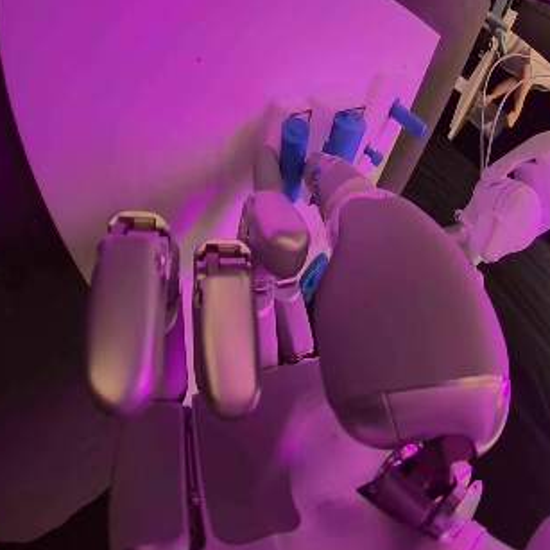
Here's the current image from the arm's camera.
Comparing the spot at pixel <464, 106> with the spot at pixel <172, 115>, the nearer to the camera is the spot at pixel <172, 115>.
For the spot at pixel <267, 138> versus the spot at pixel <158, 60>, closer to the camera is the spot at pixel <158, 60>.
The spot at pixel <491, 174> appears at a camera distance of 0.240 m.
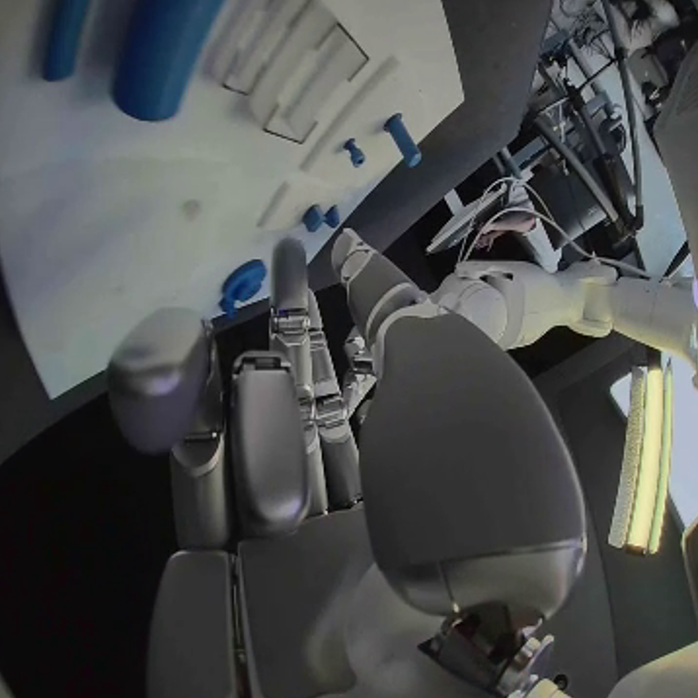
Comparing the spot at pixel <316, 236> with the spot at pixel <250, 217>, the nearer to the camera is the spot at pixel <250, 217>.
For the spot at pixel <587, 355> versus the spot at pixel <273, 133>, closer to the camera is the spot at pixel <273, 133>.
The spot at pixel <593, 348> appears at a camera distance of 2.234 m.
